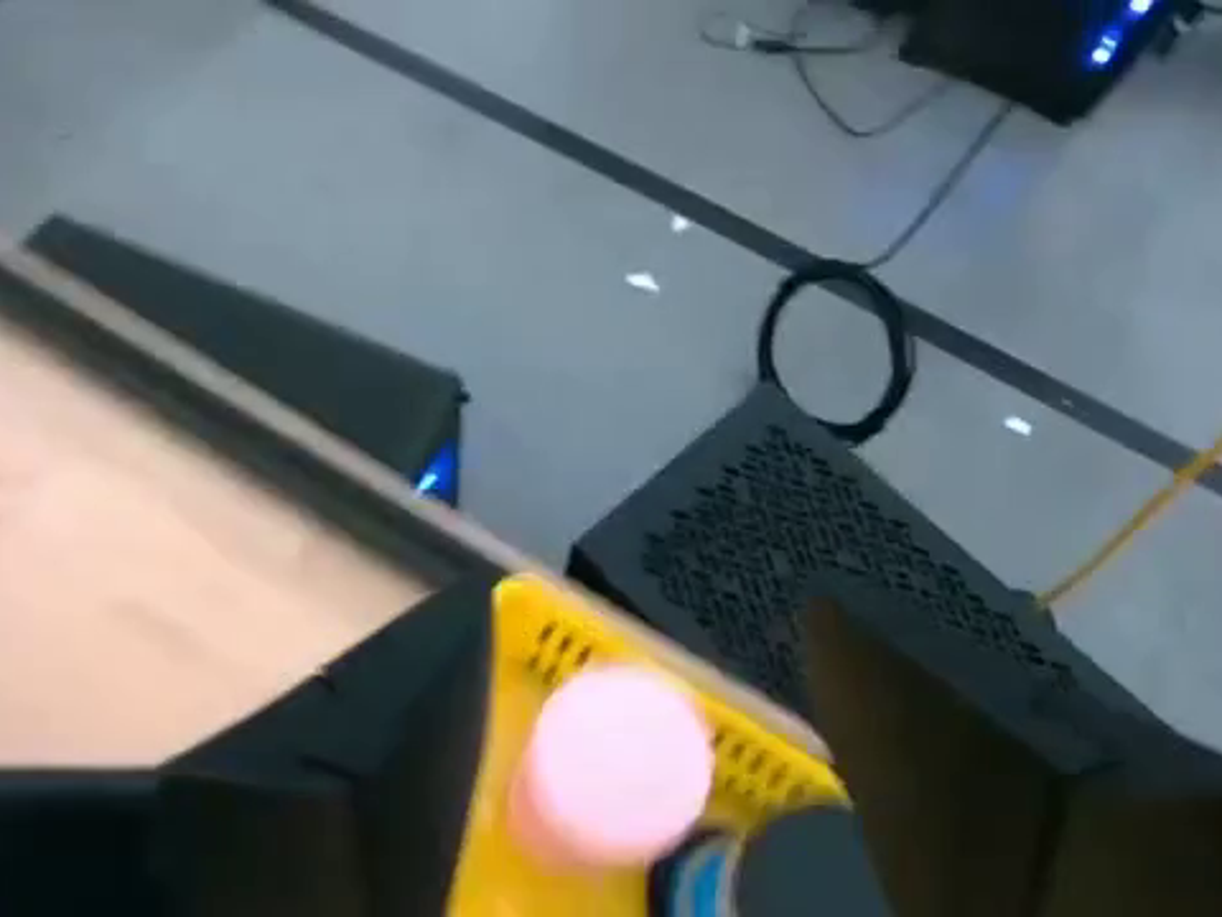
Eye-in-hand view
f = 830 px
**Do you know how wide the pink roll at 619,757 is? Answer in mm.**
44

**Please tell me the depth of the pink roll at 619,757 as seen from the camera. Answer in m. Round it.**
0.19

